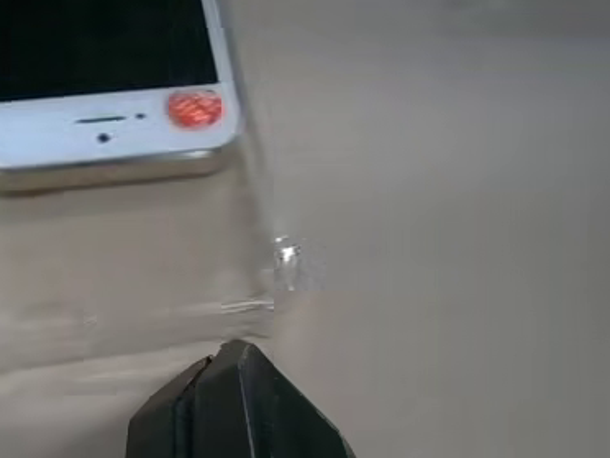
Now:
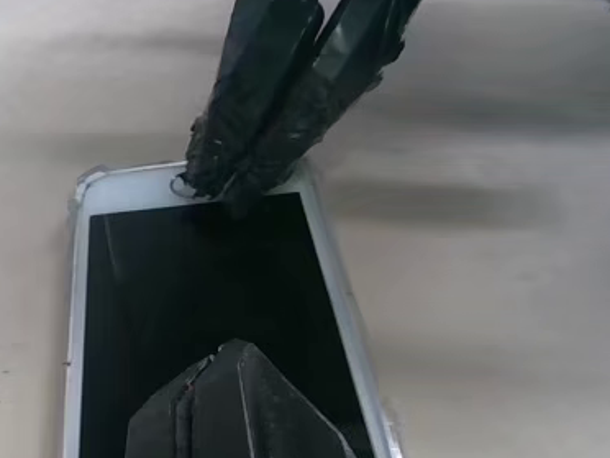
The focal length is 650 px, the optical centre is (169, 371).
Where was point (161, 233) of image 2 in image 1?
out of view
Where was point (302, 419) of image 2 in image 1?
on the gripper
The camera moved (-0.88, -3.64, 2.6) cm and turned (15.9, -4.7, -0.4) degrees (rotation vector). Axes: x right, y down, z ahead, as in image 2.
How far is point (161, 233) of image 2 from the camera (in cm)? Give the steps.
In image 1: out of view, so can't triangulate
Depth ≈ 14.7 cm
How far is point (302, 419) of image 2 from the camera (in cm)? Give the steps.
In image 1: it moves with the camera, so can't triangulate
Depth ≈ 7.3 cm
